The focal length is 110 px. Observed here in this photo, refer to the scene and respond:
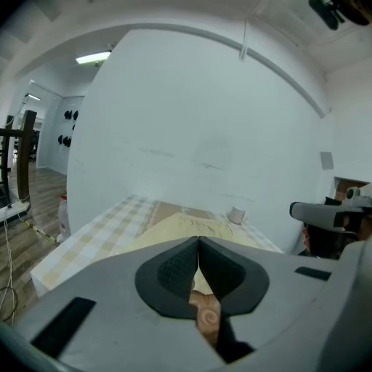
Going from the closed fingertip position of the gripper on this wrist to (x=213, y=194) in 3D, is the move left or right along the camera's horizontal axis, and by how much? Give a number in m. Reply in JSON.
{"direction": "right", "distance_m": 0.155}

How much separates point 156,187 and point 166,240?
36.9 centimetres

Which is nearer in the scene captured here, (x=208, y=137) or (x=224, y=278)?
(x=224, y=278)

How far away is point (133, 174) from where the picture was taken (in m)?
0.627

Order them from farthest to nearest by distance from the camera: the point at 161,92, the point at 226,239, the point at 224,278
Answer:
the point at 161,92, the point at 226,239, the point at 224,278

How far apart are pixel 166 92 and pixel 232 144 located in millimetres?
528

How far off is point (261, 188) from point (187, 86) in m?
0.858

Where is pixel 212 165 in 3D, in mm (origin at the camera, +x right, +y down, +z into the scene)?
(160, -126, 643)

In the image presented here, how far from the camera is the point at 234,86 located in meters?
0.551

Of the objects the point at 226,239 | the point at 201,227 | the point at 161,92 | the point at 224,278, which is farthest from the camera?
the point at 161,92

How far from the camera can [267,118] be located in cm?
60.1

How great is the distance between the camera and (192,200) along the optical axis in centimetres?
67.4

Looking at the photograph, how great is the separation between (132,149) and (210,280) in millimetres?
690

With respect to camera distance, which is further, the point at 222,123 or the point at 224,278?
the point at 222,123

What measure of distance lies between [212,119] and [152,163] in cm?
45.1

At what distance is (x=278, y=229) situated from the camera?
0.777 metres

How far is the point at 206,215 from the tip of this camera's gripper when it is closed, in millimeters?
527

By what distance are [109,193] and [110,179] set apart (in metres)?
0.090

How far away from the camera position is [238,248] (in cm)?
7.5

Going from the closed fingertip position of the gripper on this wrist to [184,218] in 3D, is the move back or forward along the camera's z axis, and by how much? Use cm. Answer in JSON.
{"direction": "forward", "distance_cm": 41.2}

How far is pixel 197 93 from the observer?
557 millimetres

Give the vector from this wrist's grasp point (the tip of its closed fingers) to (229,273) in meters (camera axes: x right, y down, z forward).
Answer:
(0.013, 0.012, -0.046)

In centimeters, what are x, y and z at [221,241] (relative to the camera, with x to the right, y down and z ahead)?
(3.3, 5.3, 9.5)

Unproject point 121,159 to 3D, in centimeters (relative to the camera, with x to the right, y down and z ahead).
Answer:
(-39.4, -15.8, 60.7)

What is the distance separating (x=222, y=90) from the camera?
1.826ft

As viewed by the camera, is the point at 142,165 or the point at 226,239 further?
the point at 142,165

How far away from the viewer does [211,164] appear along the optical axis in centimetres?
64.2
